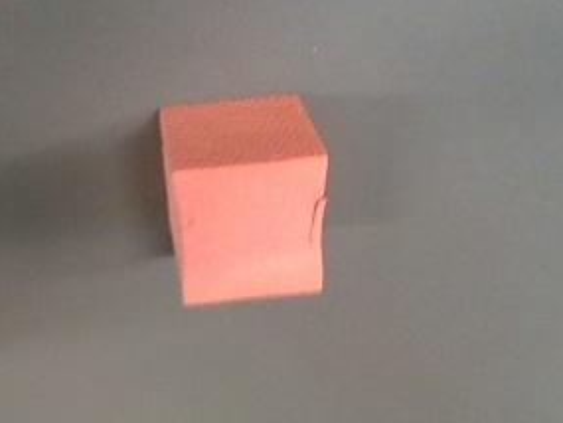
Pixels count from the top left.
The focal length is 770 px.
point [494, 319] depth ... 44 cm
lens-to-point [40, 42] distance ... 31 cm
point [542, 269] camera distance ... 42 cm
distance between point [232, 263] and point [127, 412] ... 16 cm
